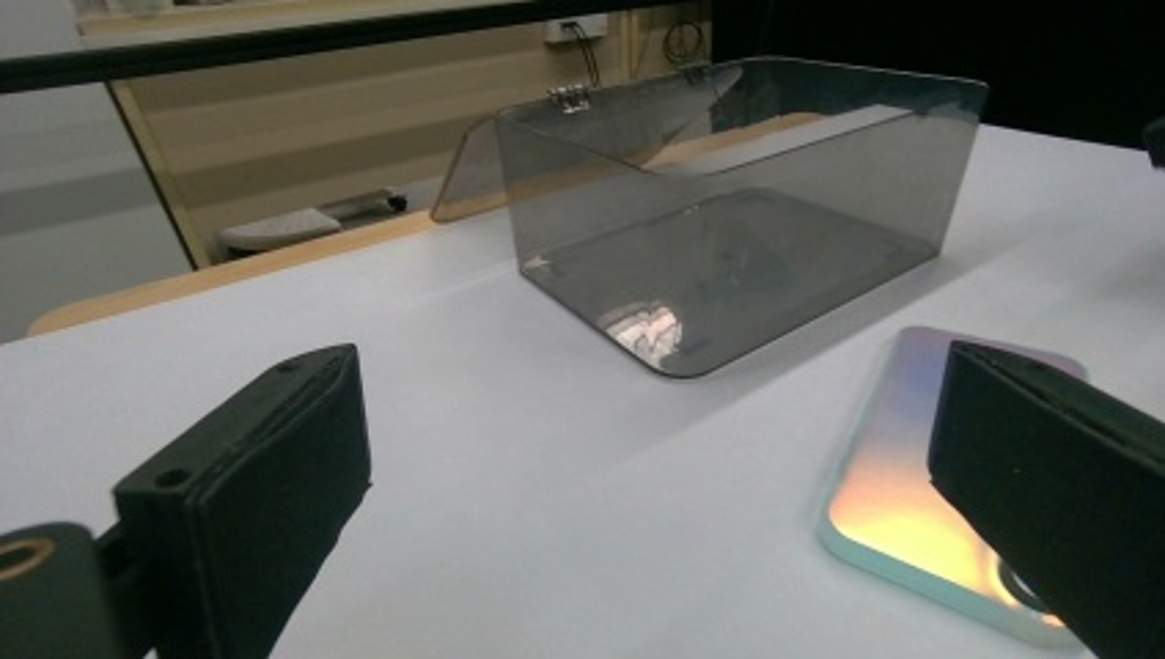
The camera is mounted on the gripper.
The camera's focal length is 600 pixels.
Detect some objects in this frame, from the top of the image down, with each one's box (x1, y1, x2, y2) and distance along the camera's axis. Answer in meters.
1. black cable: [662, 22, 706, 66]; 1.735 m
2. transparent gray plastic box: [495, 58, 986, 376]; 0.230 m
3. iridescent smartphone: [819, 327, 1085, 645]; 0.197 m

